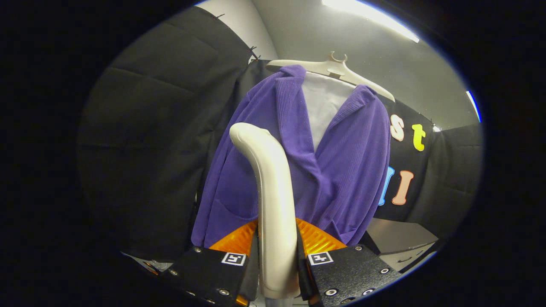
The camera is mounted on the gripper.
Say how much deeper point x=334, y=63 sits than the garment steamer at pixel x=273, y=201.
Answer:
Approx. 174 mm
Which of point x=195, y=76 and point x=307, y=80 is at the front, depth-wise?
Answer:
Point x=307, y=80
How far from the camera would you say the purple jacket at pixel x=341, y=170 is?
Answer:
Approx. 233 mm
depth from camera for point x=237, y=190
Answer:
Approx. 259 mm
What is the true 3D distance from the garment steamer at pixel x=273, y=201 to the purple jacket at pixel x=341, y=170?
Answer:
Approx. 171 mm
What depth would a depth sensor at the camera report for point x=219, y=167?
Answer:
Approx. 269 mm
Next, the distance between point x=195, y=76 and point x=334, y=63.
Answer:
Approx. 708 mm
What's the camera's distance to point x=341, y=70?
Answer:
Approx. 280 mm
